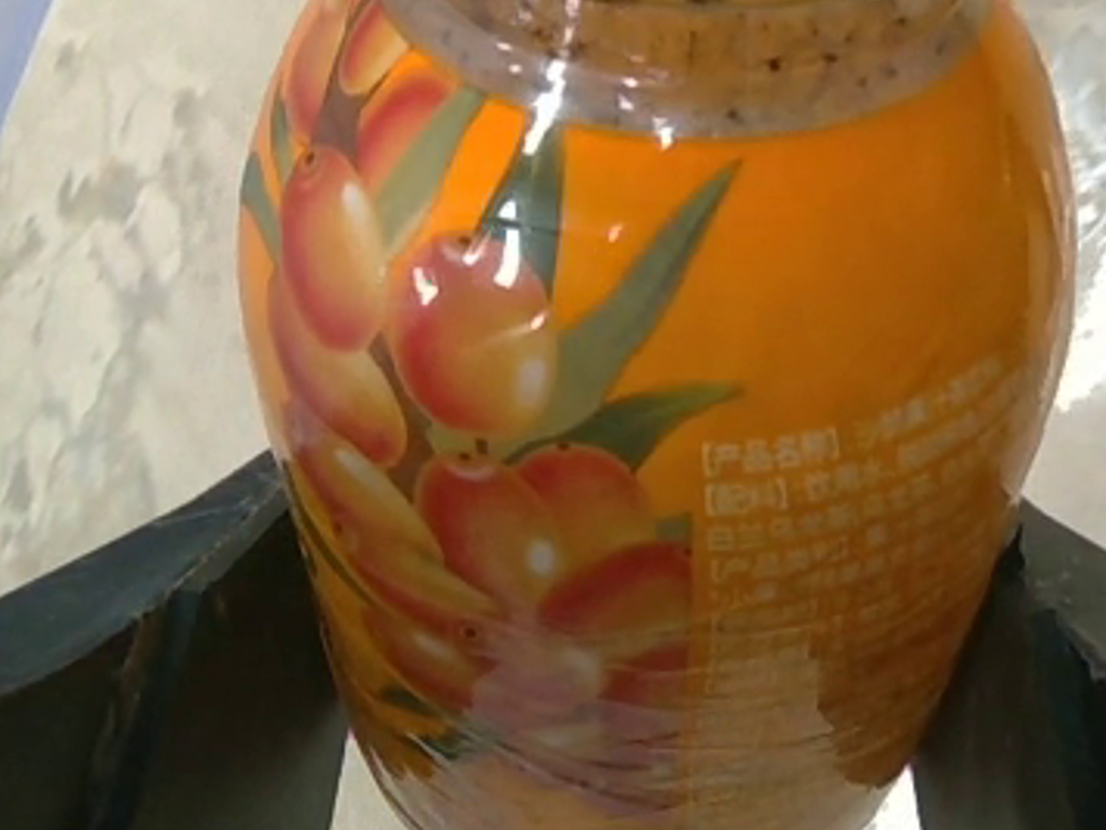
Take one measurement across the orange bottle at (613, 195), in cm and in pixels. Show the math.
Physical size ≈ 5.5 cm
Edge pixels: (246, 179), (1069, 216)
Size in the image = √((1069 − 246)² + (216 − 179)²) = 824 px
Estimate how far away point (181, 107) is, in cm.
48.9
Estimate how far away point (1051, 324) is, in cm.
8.2
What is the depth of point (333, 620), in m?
0.095
